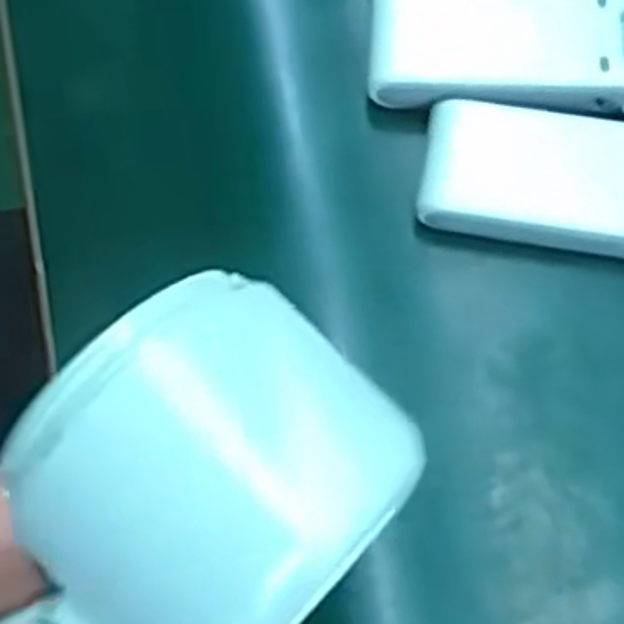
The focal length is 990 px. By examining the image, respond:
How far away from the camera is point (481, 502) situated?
30.3 centimetres

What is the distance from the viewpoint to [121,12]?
355 mm

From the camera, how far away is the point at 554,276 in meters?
0.317

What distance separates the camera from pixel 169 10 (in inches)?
13.80

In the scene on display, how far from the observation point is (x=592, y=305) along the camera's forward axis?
1.029 ft

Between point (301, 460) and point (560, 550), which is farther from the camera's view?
point (560, 550)

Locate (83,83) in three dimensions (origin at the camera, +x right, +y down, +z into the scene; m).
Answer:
(-0.079, -0.081, 0.357)

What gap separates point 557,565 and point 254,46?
0.644 ft

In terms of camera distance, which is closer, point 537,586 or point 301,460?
point 301,460

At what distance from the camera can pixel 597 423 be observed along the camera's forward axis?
1.002 ft

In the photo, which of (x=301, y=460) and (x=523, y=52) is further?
(x=523, y=52)

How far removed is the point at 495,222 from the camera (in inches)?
12.00

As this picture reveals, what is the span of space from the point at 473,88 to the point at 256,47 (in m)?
0.080

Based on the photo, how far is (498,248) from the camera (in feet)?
1.052

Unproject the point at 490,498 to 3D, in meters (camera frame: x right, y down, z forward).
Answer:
(0.054, 0.056, 0.303)

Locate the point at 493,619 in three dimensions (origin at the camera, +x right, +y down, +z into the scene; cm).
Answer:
(5.3, 8.8, 29.4)

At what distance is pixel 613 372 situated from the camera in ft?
1.013

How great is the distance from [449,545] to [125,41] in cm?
20.3

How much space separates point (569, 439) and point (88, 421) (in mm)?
185

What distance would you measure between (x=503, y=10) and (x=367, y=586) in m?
0.185

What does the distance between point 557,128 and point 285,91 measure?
9.5 cm
